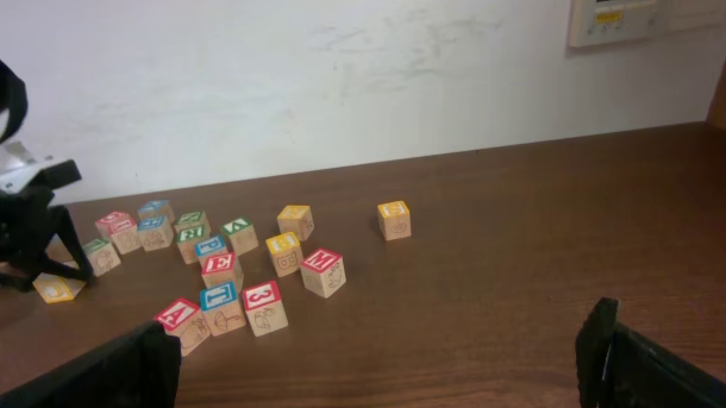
<question>camera distance: pixel (444,402) less than pixel (236,306)?
(A) No
(B) Yes</question>
<answer>B</answer>
<question>camera distance: pixel (241,150) less than pixel (418,368)?
(A) No
(B) Yes</question>
<answer>A</answer>
<question>camera distance: pixel (532,232) less than pixel (201,88)?
(A) Yes
(B) No</question>
<answer>A</answer>
<question>Pixel (186,219) is less than 9 inches from camera, true?
(A) No
(B) Yes</question>
<answer>A</answer>
